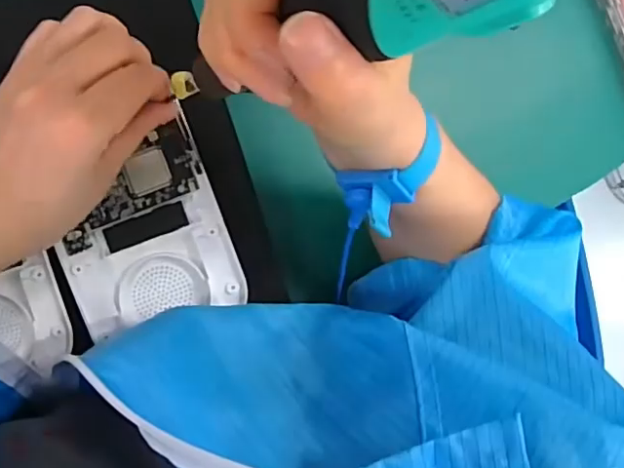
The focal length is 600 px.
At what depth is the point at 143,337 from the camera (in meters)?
0.276

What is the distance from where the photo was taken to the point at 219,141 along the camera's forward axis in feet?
1.156

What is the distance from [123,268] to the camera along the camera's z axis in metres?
0.341

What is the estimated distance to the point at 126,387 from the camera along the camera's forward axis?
23.9cm

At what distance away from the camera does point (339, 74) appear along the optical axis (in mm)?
167

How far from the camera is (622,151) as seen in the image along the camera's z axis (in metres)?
0.548

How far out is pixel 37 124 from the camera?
9.10 inches

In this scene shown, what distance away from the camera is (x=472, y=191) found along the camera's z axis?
0.332 metres
